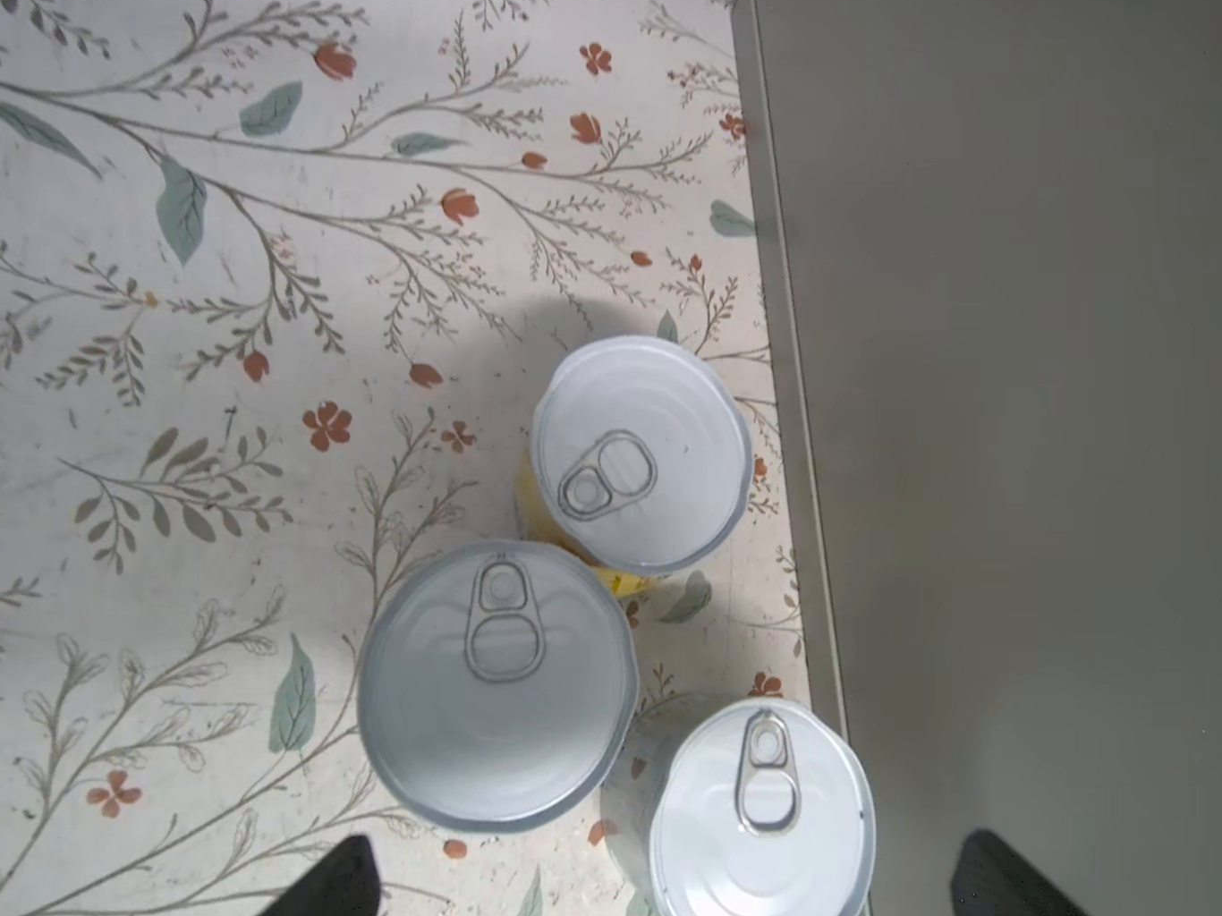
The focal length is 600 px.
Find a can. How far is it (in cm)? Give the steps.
Position in the image: (496, 689)
Edges: (359, 686), (638, 686)
Apparent span = 638 - 359 = 279 px
Real span ≈ 7.5 cm
Distance = focal length * real span / apparent span = 600 * 7.5 / 279 = 16.1 cm
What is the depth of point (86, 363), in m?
0.202
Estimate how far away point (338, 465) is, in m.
0.221
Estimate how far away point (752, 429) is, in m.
0.281
